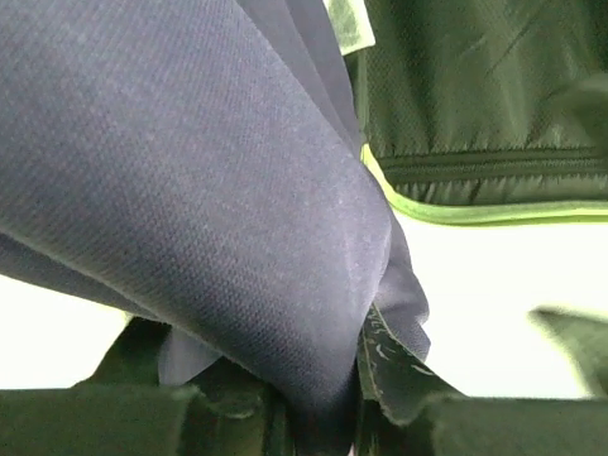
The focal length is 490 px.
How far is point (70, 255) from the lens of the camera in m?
0.08

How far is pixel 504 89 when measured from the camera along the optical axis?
0.39 meters

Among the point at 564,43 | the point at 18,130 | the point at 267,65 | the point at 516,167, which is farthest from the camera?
the point at 516,167

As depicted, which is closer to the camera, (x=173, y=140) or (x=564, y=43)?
(x=173, y=140)

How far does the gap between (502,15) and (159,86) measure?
36.1 cm

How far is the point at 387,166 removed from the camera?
0.42 metres

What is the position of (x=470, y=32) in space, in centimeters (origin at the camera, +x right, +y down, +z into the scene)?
(12.7, -15.0, 37.0)

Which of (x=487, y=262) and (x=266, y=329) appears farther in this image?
(x=487, y=262)

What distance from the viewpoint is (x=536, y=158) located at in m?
0.41

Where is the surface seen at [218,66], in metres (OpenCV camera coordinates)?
(-0.014, -0.027, 0.084)

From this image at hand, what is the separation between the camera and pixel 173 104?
0.08 meters

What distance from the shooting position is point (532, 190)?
1.375ft

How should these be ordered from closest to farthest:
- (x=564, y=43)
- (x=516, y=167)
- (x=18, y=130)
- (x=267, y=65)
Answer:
(x=18, y=130) → (x=267, y=65) → (x=564, y=43) → (x=516, y=167)

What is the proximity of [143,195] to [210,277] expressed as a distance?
0.02 meters

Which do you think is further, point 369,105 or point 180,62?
point 369,105

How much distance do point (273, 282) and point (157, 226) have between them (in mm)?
22

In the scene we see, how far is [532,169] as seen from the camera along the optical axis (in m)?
0.41

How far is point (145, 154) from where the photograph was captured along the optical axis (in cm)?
7.5

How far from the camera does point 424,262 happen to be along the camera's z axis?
0.45 meters

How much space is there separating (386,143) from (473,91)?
3.18 inches

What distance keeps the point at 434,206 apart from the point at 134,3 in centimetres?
38.8

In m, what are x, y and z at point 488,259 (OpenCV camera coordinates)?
(0.170, 0.029, 0.443)
